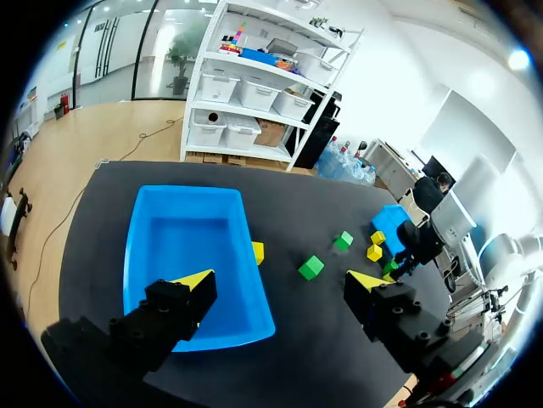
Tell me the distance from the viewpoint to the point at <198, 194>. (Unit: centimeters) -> 26.1
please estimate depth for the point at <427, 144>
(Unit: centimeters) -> 230.5
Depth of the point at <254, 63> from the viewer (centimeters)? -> 97.7
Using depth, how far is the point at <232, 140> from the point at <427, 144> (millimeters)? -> 3308
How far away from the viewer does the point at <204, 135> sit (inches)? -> 52.3
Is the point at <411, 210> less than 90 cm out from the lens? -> No.
